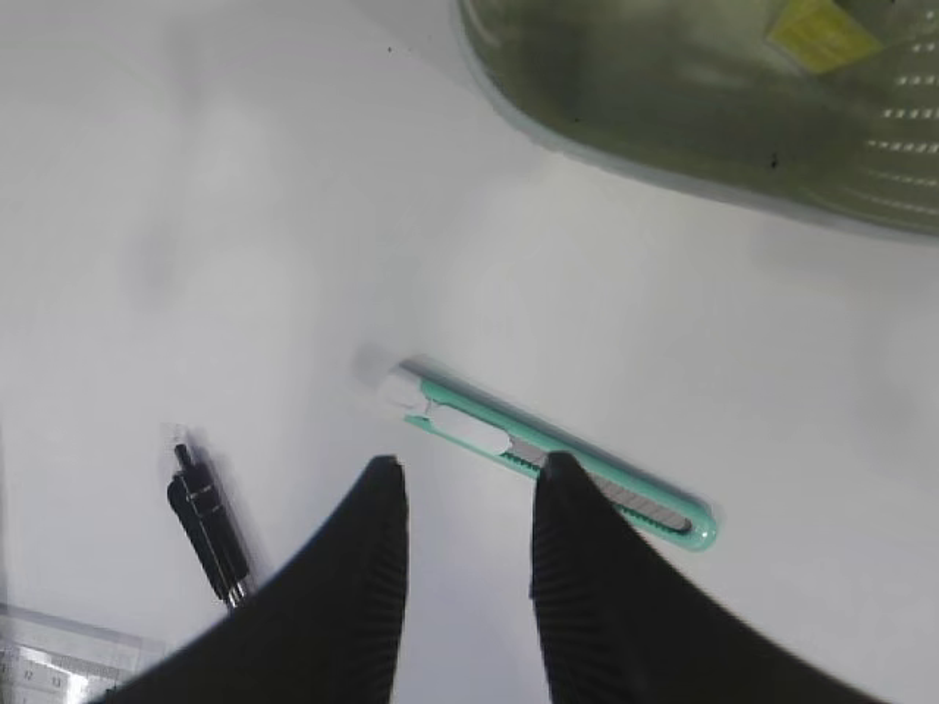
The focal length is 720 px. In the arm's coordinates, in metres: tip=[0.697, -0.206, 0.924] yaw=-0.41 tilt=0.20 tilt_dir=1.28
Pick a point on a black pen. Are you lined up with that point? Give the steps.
Black pen: pixel (194, 495)
Where the gripper would land: (466, 312)
Error right in the picture ≈ -0.092 m
Error up in the picture ≈ -0.061 m
Picture right, in the arm's axes = (cos(yaw), sin(yaw)) = (cos(-0.41), sin(-0.41)) = (0.917, -0.399)
Picture up, in the arm's axes = (-sin(yaw), cos(yaw)) = (0.399, 0.917)
Move = error right × picture right + error up × picture up = -0.092 × (0.917, -0.399) + (-0.061) × (0.399, 0.917) = (-0.109, -0.019) m
Target = tip + move = (0.697, -0.206) + (-0.109, -0.019) = (0.588, -0.225) m
Distance to move = √((-0.109)² + (-0.019)²) = 0.111 m
Lined up (within 0.02 m)? 0.111 ≥ 0.02, so no
